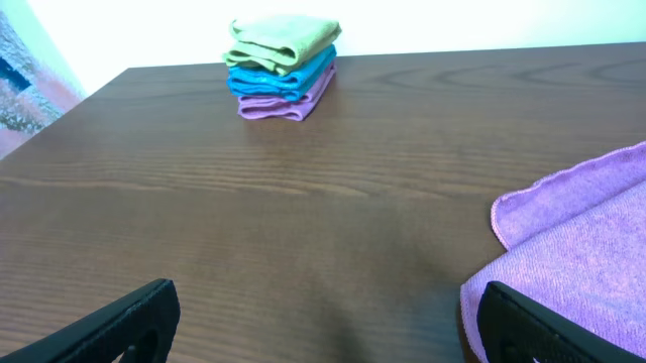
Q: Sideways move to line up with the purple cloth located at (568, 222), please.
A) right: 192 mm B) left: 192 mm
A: A
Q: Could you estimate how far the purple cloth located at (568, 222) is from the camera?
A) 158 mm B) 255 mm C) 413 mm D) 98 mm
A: B
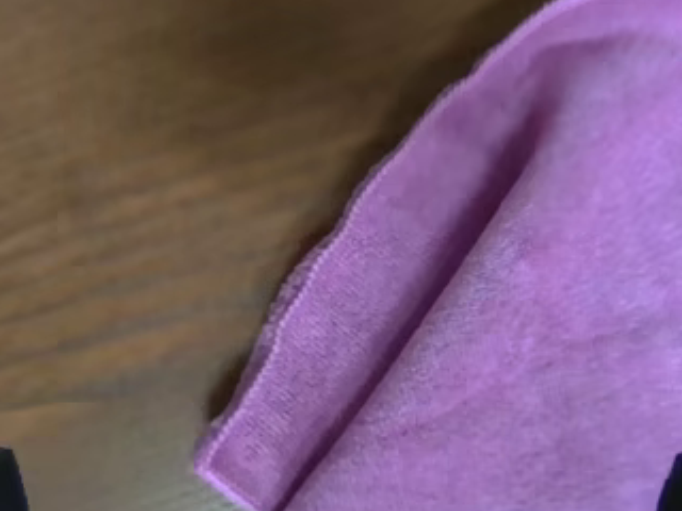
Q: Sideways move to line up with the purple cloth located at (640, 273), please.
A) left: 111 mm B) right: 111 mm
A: B
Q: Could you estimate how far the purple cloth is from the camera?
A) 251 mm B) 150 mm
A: A
